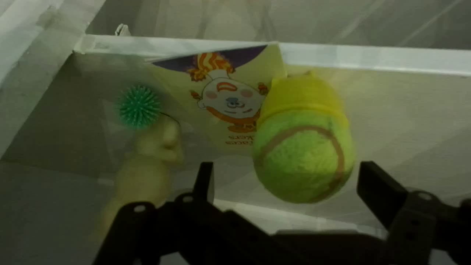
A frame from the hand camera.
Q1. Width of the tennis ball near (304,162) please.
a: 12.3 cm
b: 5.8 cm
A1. b: 5.8 cm

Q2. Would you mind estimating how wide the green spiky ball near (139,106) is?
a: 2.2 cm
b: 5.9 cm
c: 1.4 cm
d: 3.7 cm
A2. d: 3.7 cm

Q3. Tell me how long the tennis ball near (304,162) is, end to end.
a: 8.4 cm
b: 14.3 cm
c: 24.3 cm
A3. a: 8.4 cm

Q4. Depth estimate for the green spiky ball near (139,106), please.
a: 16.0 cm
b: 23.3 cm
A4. b: 23.3 cm

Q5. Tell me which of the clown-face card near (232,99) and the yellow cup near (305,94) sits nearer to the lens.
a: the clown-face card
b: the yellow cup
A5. b: the yellow cup

